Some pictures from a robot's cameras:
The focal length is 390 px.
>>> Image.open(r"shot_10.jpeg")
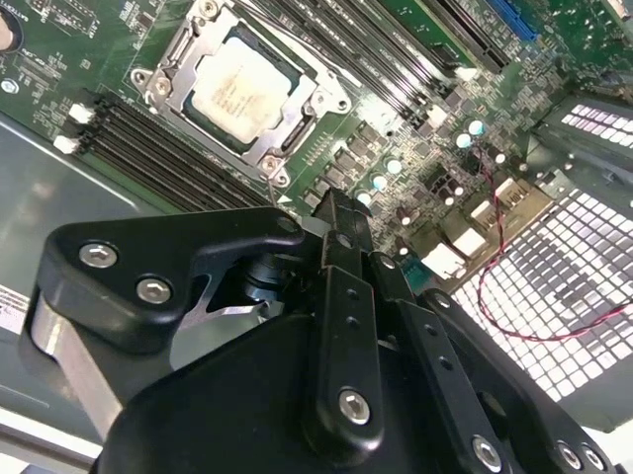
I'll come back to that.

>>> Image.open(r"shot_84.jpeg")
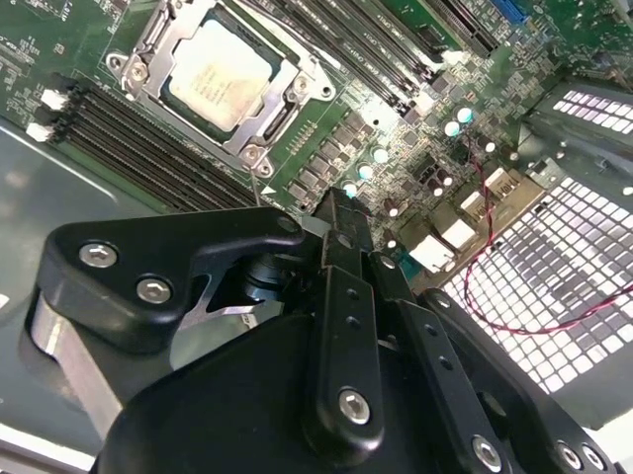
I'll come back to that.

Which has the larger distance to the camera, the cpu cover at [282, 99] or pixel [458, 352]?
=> cpu cover at [282, 99]
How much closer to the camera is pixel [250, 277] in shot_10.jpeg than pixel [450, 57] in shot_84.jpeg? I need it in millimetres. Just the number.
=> 79
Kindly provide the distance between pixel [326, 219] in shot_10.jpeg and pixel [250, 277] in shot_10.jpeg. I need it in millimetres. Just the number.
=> 48
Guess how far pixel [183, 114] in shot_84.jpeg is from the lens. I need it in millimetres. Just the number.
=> 208
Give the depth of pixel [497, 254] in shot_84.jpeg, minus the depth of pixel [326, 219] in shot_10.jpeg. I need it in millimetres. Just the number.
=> 62
